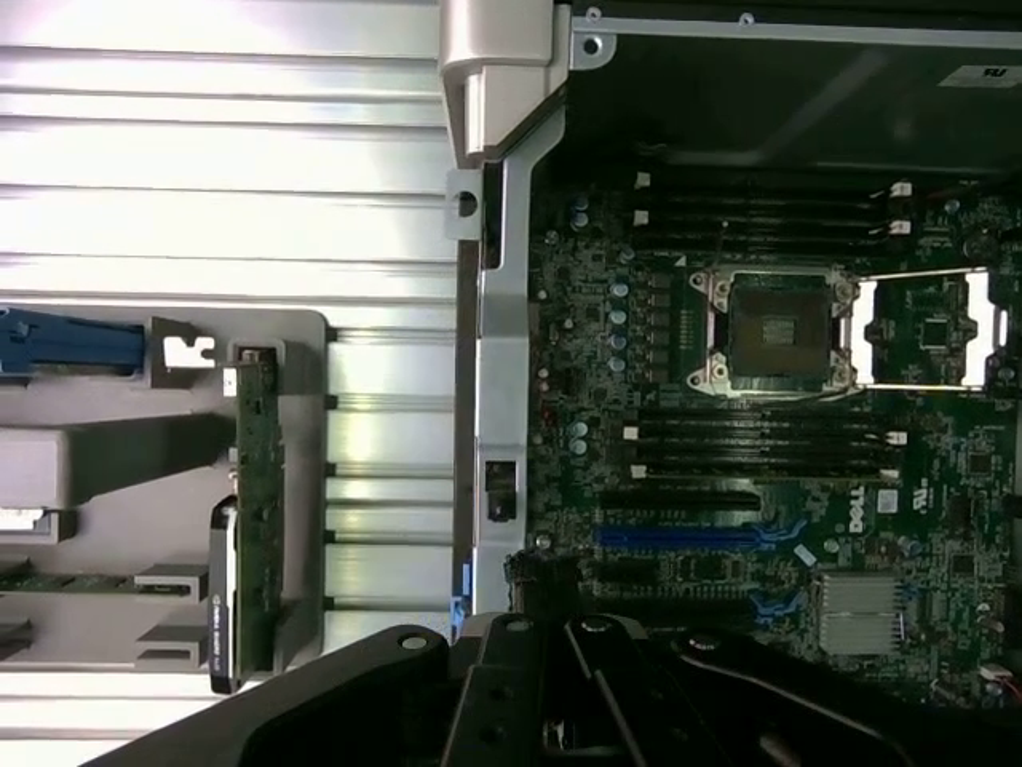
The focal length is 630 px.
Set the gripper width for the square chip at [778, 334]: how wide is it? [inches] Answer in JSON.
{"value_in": 2.3}
